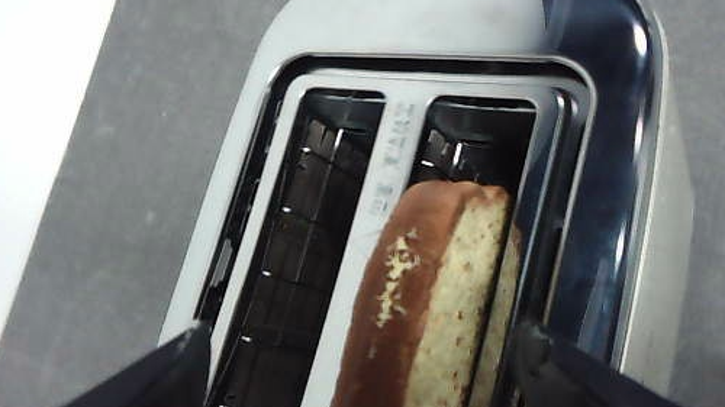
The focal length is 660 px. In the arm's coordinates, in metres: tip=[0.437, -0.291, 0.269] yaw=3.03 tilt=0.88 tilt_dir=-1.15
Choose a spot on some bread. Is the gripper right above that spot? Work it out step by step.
Bread: pixel (422, 296)
Spot straight below the gripper: (408, 354)
Gap right in the image ~ 0.005 m
Gap up in the image ~ 0.013 m
Image right, in the arm's axes = (cos(yaw), sin(yaw)) = (cos(3.03), sin(3.03)) = (-0.994, 0.111)
Image up, in the arm's axes = (-sin(yaw), cos(yaw)) = (-0.111, -0.994)
Move = gap right * image right + gap up * image up = 0.005 * (-0.994, 0.111) + 0.013 * (-0.111, -0.994) = (-0.006, -0.012) m
New position = tip + move = (0.437, -0.291) + (-0.006, -0.012) = (0.431, -0.303) m
Distance to move = sqrt((-0.006)**2 + (-0.012)**2) = 0.013 m
Lined up (within 0.02 m)? 0.013 < 0.02, so yes
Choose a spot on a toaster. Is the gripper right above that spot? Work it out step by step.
Toaster: pixel (506, 67)
Spot straight below the gripper: (408, 354)
Gap right in the image ~ 0.015 m
Gap up in the image ~ 0.095 m
Image right, in the arm's axes = (cos(yaw), sin(yaw)) = (cos(3.03), sin(3.03)) = (-0.994, 0.111)
Image up, in the arm's axes = (-sin(yaw), cos(yaw)) = (-0.111, -0.994)
Move = gap right * image right + gap up * image up = 0.015 * (-0.994, 0.111) + 0.095 * (-0.111, -0.994) = (-0.025, -0.093) m
New position = tip + move = (0.437, -0.291) + (-0.025, -0.093) = (0.412, -0.384) m
Distance to move = sqrt((-0.025)**2 + (-0.093)**2) = 0.096 m
Lined up (within 0.02 m)? 0.096 >= 0.02, so no
